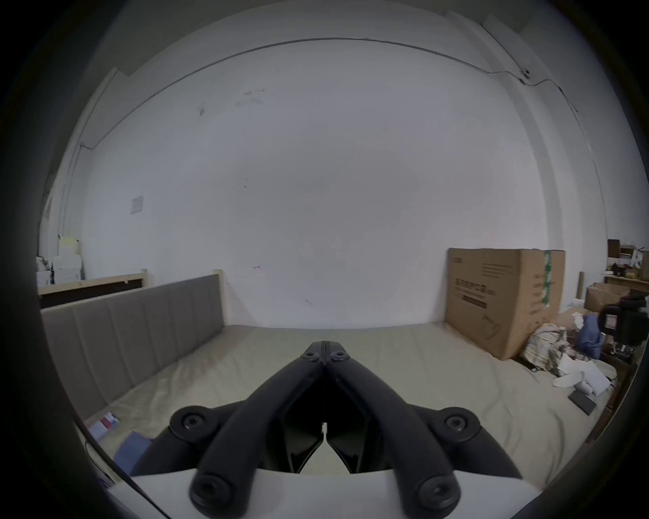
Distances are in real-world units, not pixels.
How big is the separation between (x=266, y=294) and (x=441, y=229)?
47.69 inches

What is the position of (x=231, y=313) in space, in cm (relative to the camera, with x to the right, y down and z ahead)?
(-65.0, 36.6, 119.4)

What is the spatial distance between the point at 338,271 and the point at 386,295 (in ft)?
1.10

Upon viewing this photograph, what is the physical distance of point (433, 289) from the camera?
1.12 metres

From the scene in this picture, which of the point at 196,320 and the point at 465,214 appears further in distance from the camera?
the point at 465,214

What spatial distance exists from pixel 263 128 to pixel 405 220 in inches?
46.39

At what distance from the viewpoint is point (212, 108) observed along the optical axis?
1.15m

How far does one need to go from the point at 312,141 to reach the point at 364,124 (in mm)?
382

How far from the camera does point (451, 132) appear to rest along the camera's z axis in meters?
1.01

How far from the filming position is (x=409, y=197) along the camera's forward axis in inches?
42.83

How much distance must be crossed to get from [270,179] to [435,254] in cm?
117.0

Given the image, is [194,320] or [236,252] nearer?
[194,320]

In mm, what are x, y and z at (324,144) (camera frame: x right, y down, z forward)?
(-4, -753, 1105)

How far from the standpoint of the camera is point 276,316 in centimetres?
118.0

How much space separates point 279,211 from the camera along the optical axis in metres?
1.15

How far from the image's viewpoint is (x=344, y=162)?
1103mm

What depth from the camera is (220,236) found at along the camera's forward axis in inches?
46.45

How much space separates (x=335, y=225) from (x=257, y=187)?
0.57 meters

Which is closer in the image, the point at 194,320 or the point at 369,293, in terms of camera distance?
the point at 194,320

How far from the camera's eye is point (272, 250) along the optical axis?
1165 mm

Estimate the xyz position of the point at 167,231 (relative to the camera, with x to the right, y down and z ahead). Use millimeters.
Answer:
(-1275, -235, 1203)
